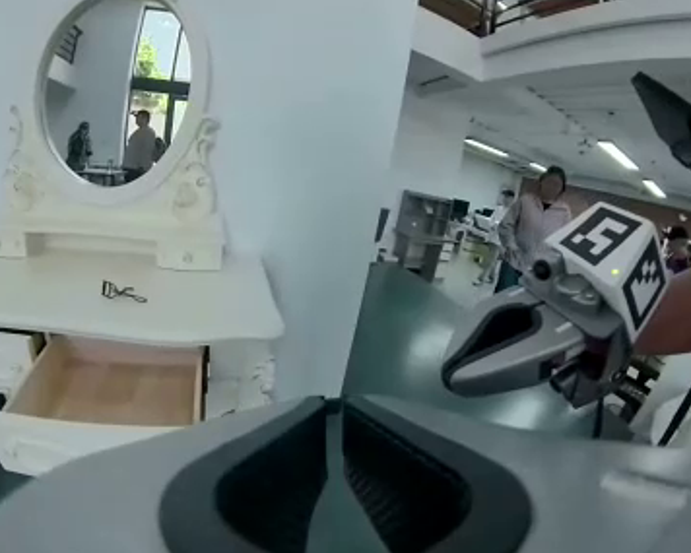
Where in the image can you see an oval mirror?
(115, 90)

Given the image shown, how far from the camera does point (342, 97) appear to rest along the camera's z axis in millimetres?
897

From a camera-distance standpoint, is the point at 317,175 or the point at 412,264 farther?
the point at 412,264

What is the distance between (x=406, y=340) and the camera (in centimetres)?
239.9

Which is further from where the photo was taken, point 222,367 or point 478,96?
point 478,96

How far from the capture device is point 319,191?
0.988 metres

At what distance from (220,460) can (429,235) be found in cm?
488.8

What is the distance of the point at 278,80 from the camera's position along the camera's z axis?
798mm

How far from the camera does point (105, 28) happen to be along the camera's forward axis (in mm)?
545

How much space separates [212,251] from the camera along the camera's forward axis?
0.763 meters

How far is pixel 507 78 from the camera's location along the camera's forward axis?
261.4 cm

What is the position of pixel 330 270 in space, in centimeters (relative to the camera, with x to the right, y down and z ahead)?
(-5.5, -2.2, 112.2)

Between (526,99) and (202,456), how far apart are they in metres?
4.577

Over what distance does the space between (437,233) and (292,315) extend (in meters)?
4.147

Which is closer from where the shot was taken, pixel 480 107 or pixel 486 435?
pixel 486 435

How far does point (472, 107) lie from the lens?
4.129m

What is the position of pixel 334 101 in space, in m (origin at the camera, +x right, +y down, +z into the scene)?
(-0.029, -0.589, 0.892)

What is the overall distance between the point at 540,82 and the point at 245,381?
145.55 inches
